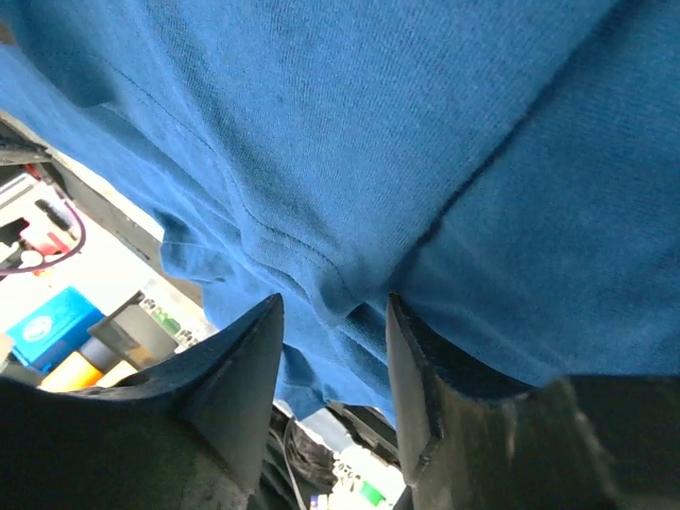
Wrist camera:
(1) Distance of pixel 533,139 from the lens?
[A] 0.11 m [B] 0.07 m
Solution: [B]
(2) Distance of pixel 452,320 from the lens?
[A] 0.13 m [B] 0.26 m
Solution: [A]
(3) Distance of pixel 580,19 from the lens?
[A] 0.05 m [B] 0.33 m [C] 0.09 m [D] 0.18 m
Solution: [A]
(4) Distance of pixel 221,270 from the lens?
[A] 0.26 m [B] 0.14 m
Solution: [A]
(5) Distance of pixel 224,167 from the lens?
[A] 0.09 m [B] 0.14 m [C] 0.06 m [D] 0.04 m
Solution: [B]
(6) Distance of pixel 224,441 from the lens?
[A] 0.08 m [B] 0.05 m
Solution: [A]
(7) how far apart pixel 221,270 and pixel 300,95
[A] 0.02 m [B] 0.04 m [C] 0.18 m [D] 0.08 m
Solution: [C]
